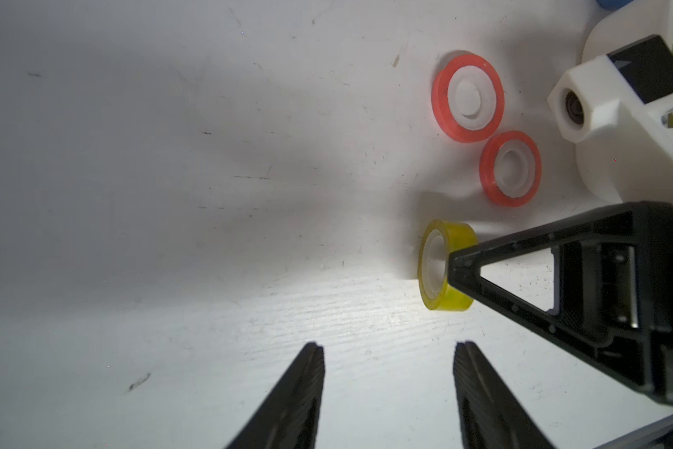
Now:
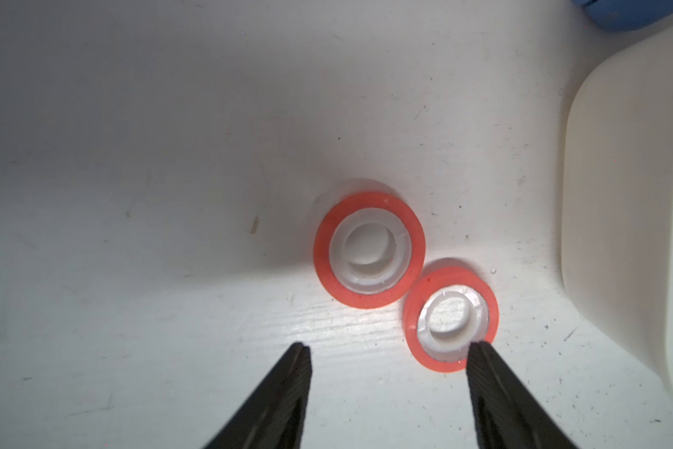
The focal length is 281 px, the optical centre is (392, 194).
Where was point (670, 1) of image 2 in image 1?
out of view
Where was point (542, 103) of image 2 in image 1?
[569, 38]
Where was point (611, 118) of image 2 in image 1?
[620, 33]
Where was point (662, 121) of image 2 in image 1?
[657, 19]
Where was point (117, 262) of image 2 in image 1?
[297, 57]
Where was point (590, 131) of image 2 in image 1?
[604, 47]
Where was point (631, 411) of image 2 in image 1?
hidden
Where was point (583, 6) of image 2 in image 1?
out of view
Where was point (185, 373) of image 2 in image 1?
[330, 164]
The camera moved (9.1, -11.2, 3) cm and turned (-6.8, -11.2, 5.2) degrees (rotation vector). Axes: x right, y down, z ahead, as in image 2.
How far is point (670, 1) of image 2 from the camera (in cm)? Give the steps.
In image 1: out of view, so can't triangulate
Depth ≈ 13.4 cm
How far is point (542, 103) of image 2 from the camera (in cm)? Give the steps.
In image 1: (569, 38)
Lens distortion: small, but non-square pixels can throw off triangulation
Depth ≈ 15.0 cm
